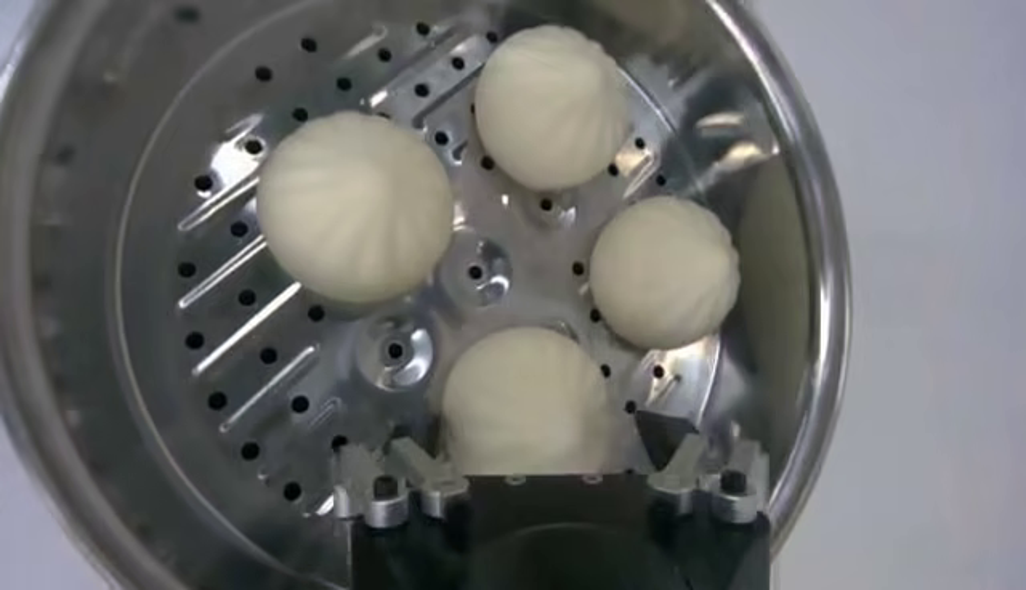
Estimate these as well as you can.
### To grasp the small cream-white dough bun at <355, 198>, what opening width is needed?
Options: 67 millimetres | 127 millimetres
67 millimetres

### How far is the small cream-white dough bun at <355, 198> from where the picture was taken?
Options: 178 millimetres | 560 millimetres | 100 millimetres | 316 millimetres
178 millimetres

